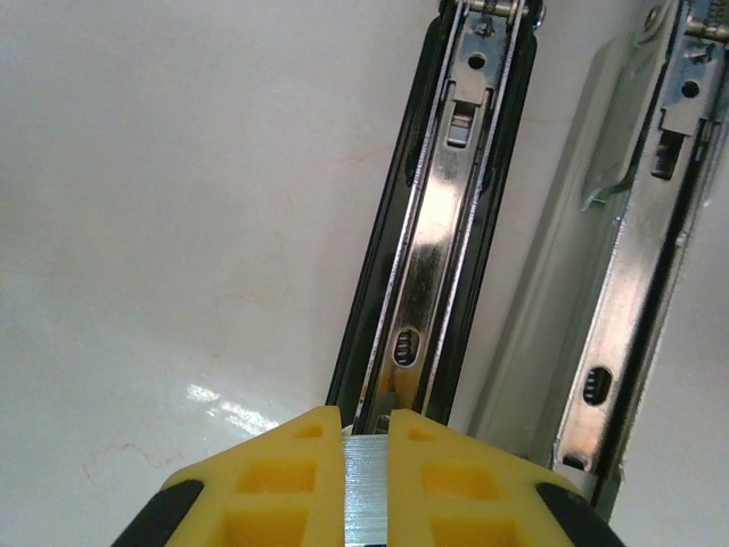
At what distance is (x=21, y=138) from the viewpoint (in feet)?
0.511

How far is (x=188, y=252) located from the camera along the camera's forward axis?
0.146m

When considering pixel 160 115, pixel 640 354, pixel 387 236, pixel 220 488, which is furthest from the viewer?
pixel 160 115

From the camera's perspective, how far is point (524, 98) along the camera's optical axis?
0.124 meters

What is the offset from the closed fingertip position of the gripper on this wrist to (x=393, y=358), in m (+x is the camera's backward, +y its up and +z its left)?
(-0.020, 0.012, -0.007)

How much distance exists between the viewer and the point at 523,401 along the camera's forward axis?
0.124 metres

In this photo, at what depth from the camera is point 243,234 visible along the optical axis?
0.472 feet

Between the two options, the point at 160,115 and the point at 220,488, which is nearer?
the point at 220,488

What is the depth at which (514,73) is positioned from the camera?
0.373 feet

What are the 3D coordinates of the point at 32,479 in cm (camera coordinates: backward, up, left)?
(-15.4, -7.1, 11.4)

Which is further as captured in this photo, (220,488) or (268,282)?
(268,282)

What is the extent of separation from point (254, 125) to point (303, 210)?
0.032 metres

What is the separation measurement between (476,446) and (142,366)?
0.118 m

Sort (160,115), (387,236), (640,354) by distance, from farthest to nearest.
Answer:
(160,115)
(387,236)
(640,354)

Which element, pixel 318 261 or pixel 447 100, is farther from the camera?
pixel 318 261

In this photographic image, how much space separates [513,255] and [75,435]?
156mm

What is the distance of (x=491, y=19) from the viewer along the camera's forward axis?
0.362 ft

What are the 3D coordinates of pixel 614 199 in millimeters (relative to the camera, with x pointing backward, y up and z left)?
(-107, 18, -61)

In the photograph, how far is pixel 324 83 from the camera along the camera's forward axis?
0.461 ft

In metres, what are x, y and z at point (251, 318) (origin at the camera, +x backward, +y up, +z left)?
(-0.143, -0.014, 0.036)

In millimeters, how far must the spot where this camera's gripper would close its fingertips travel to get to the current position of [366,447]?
3

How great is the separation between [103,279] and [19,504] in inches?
3.31

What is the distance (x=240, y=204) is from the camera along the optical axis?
0.144 m

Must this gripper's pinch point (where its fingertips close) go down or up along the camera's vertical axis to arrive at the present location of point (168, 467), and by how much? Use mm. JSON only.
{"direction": "down", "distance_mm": 31}

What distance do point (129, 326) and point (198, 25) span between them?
0.336ft

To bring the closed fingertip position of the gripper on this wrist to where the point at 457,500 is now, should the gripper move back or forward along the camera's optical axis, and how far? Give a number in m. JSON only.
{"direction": "back", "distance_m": 0.034}
